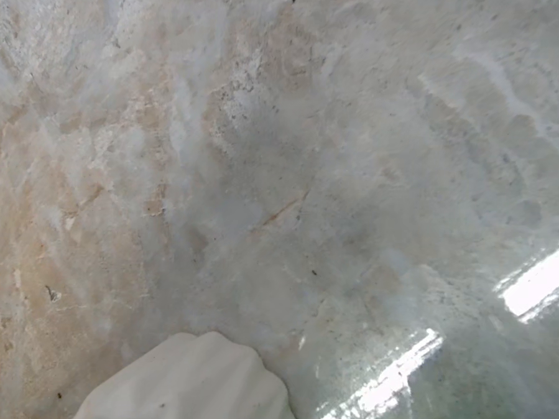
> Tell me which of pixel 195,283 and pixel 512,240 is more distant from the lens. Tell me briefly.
Pixel 195,283 is further.
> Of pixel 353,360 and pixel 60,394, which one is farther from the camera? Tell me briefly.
Pixel 60,394 is the farther one.
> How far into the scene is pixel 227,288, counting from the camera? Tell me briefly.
Looks like 9.3 in.
